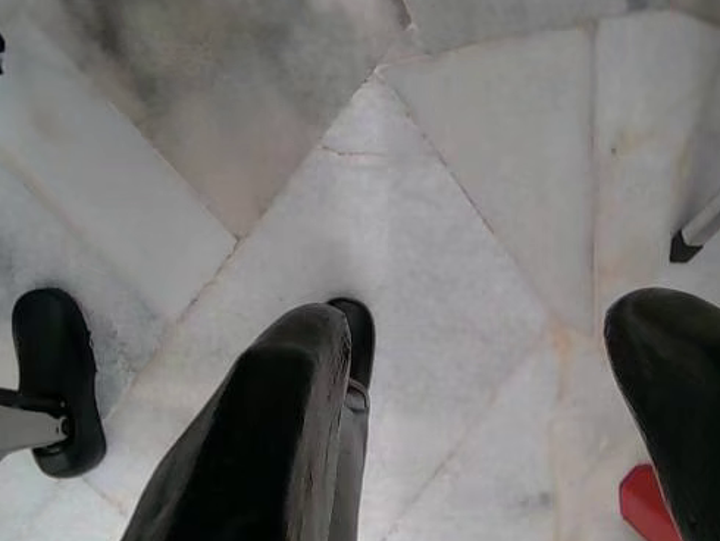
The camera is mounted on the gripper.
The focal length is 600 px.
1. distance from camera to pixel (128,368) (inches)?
around 24.4 in
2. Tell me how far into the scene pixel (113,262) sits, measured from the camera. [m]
around 0.614 m
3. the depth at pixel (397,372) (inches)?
around 24.6 in
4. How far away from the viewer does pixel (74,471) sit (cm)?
around 59.5 cm
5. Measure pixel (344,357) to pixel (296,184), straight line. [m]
around 0.525 m
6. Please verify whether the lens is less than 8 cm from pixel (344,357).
no
